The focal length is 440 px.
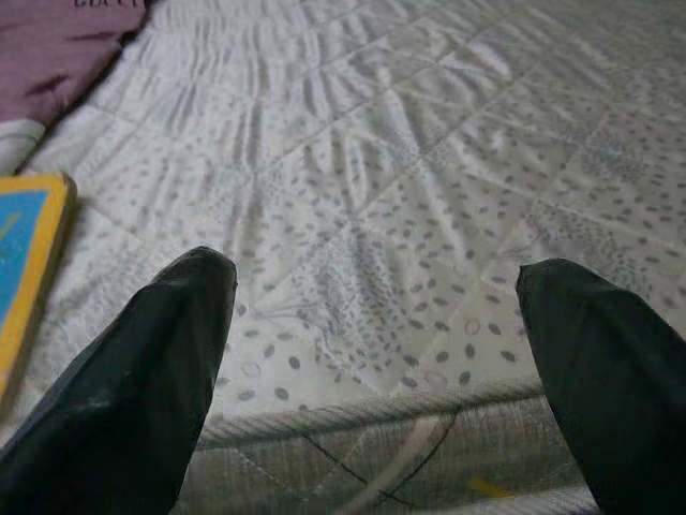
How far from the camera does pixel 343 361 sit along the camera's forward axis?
225 mm

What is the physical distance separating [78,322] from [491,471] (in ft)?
0.766

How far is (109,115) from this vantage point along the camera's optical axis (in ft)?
1.389

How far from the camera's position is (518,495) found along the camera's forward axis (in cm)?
22.0

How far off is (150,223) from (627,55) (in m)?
0.549

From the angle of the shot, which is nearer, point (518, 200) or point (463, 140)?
point (518, 200)

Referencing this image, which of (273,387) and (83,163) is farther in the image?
(83,163)

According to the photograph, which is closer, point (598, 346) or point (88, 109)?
point (598, 346)

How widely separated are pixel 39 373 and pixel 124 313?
204 millimetres

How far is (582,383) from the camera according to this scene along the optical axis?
2.99 inches

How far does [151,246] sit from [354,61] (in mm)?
332

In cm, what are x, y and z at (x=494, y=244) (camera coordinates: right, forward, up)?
(9.8, 28.4, 0.6)

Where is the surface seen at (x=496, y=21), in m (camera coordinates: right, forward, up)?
(0.206, 0.590, 0.313)

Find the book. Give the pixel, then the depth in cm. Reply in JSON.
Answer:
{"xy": [28, 267], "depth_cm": 25.9}

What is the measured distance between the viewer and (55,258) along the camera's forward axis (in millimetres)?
273

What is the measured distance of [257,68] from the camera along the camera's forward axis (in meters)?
0.494

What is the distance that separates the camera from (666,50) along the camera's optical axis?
1.701 feet

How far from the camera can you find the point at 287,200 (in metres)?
0.321
